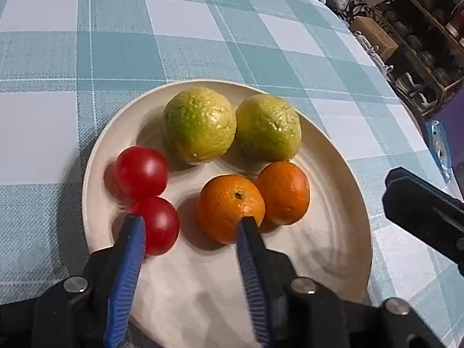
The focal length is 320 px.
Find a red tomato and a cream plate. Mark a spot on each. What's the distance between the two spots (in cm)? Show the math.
Red tomato: pixel (160, 215), depth ≈ 16.0 cm
Cream plate: pixel (189, 305), depth ≈ 16.1 cm
Gap across the image ≈ 5.5 cm
Depth gap = 16.1 - 16.0 = 0.1 cm
Distance = √(gap across the image² + depth gap²) = √(5.5² + 0.1²) = 5.5 cm
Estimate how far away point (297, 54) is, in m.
0.357
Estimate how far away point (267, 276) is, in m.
0.085
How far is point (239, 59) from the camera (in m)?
0.312
